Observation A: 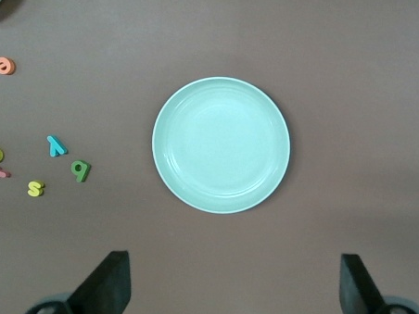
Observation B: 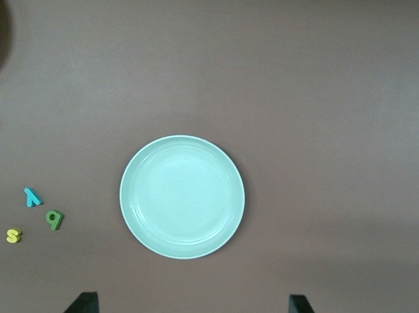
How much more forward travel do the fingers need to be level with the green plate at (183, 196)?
369 mm
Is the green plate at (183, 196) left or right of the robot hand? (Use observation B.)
Left
